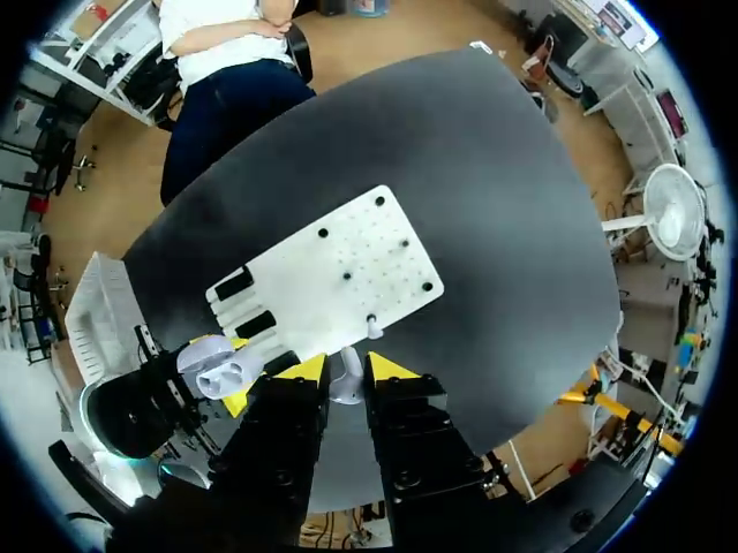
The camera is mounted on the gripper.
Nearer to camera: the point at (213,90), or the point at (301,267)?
the point at (301,267)

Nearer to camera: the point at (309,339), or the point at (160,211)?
the point at (309,339)

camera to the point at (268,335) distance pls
30.7cm

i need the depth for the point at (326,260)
30.3cm

